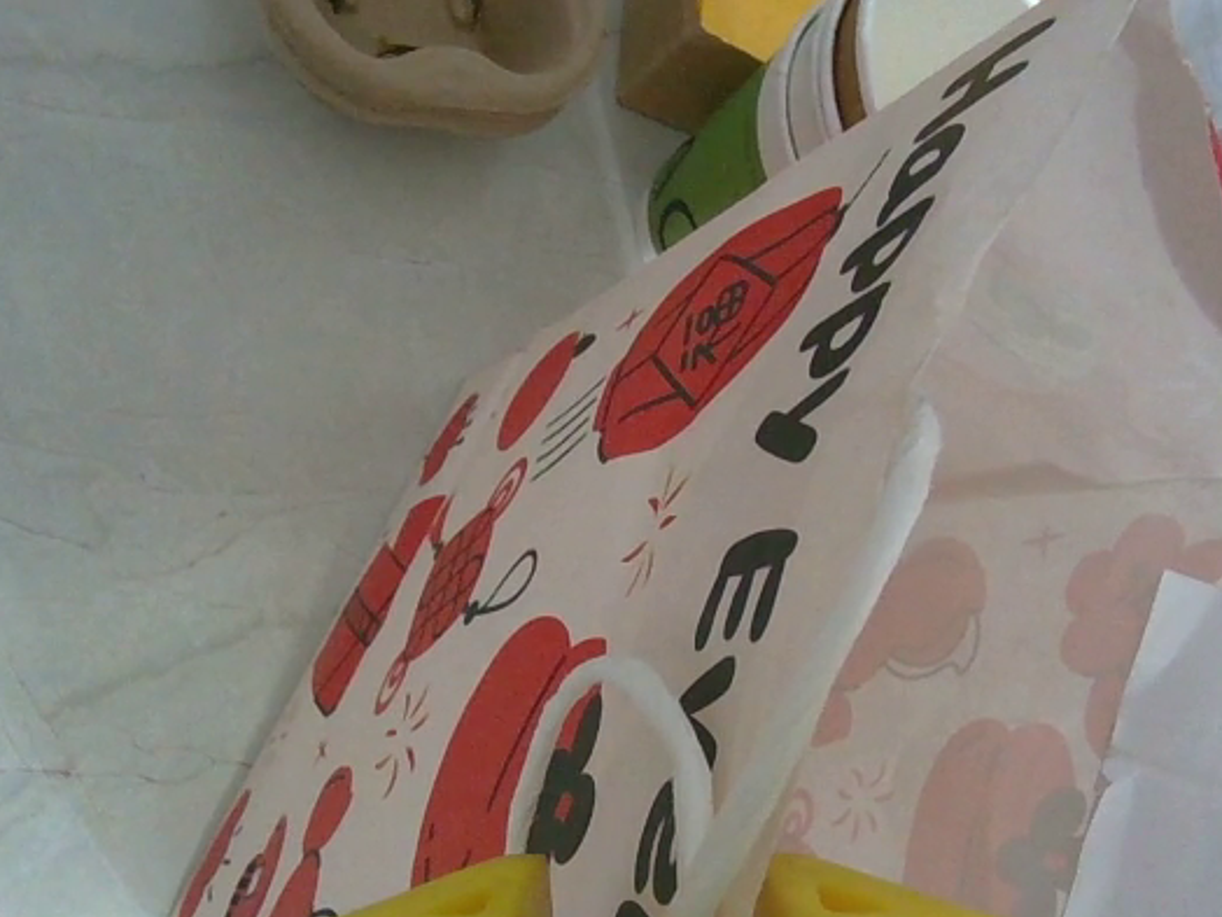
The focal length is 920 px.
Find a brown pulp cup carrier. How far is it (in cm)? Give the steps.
Location: (458, 64)
Opposite edges: (292, 65), (593, 65)
Apparent span = 593 - 292 = 301 px
True span ~ 9.1 cm
Distance = focal length * true span / apparent span = 920 * 9.1 / 301 = 27.8 cm
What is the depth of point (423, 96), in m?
0.27
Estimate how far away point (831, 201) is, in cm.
12.8
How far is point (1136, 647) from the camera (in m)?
0.19
